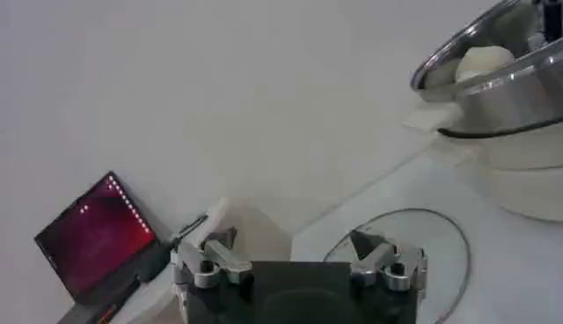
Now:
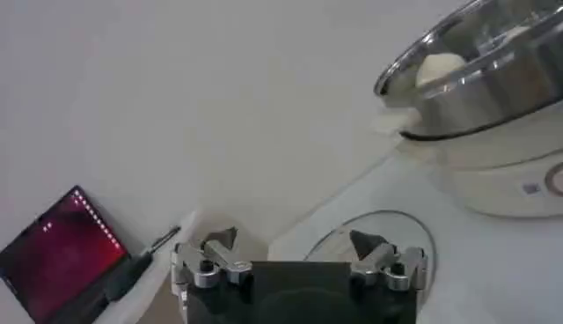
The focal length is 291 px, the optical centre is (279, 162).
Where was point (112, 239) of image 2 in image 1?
[142, 223]
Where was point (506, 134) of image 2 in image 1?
[559, 134]
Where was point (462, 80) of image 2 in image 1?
[511, 76]
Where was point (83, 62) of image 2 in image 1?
[119, 53]
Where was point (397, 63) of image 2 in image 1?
[436, 56]
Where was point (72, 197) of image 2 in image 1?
[107, 182]
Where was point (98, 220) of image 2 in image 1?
[129, 205]
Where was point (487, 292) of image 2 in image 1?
[528, 300]
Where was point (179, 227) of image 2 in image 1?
[206, 215]
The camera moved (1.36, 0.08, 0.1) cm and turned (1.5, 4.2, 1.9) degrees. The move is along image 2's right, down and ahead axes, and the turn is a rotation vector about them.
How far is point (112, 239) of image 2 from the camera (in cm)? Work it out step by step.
Match in image 1: (142, 223)
Lens distortion: small
Corrected for the turn = (142, 223) rotated by (-1.5, -4.2, -1.9) degrees = (116, 239)
Shift in x = 116 - 112 = 4 px, too small to triangulate
Estimated depth ≈ 77.3 cm
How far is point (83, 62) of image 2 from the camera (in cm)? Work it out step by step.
Match in image 1: (119, 53)
Lens distortion: small
Corrected for the turn = (119, 53) rotated by (-1.5, -4.2, -1.9) degrees = (88, 63)
Shift in x = 88 - 83 = 5 px, too small to triangulate
Estimated depth ≈ 66.3 cm
